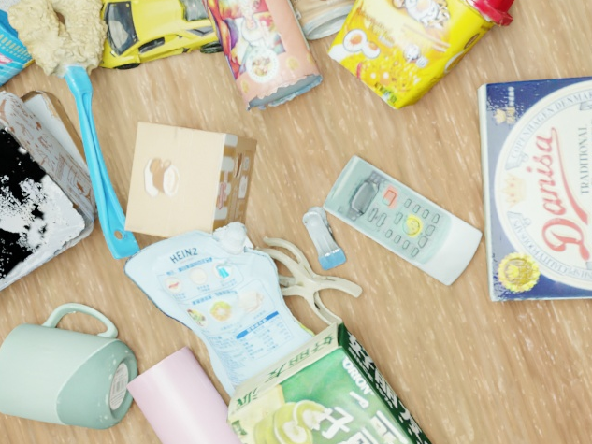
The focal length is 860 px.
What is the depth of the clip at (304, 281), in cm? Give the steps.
Endpoints: (263, 238), (357, 297)
Actual size ≈ 9.7 cm
Size in pixels = sqrt((357 - 263)^2 + (297 - 238)^2) = 111 px
Depth = focal length * actual size / size in pixels = 860 * 9.7 / 111 = 75.2 cm
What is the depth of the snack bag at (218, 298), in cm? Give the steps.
Endpoints: (172, 237), (278, 361)
Actual size ≈ 13.7 cm
Size in pixels = sqrt((278 - 172)^2 + (361 - 237)^2) = 163 px
Depth = focal length * actual size / size in pixels = 860 * 13.7 / 163 = 72.3 cm
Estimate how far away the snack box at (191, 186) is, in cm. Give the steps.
Endpoints: (130, 176), (248, 192)
Actual size ≈ 10.2 cm
Size in pixels = sqrt((248 - 130)^2 + (192 - 176)^2) = 119 px
Depth = focal length * actual size / size in pixels = 860 * 10.2 / 119 = 73.7 cm
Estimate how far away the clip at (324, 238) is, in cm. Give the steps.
Endpoints: (311, 207), (336, 267)
Actual size ≈ 5.7 cm
Size in pixels = sqrt((336 - 311)^2 + (267 - 207)^2) = 65 px
Depth = focal length * actual size / size in pixels = 860 * 5.7 / 65 = 75.4 cm
